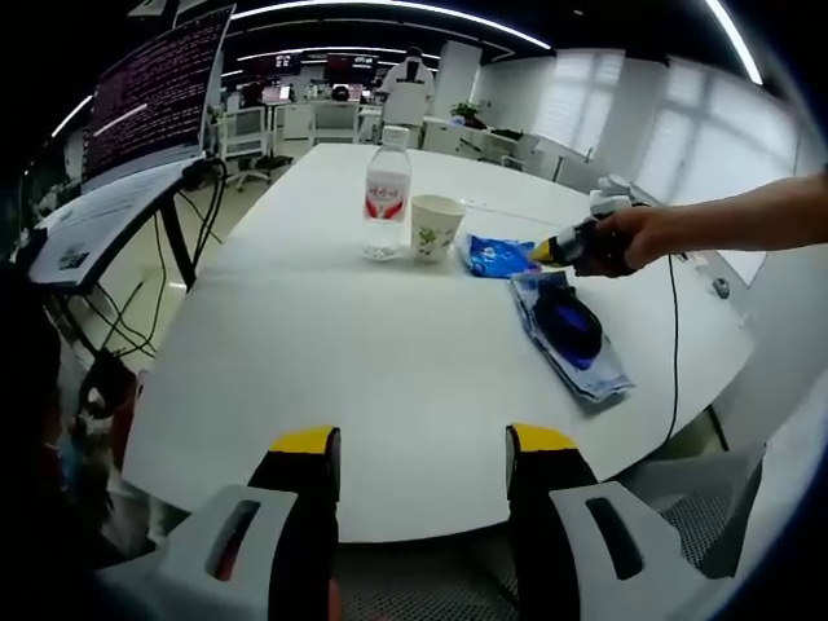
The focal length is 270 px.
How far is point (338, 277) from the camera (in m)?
0.329
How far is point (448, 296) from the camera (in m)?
0.341
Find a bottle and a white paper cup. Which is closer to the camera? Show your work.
Bottle: pixel (390, 168), depth ≈ 28.6 cm
White paper cup: pixel (435, 214), depth ≈ 32.8 cm
Comparison: 28.6 < 32.8
Answer: bottle
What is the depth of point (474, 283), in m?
0.370
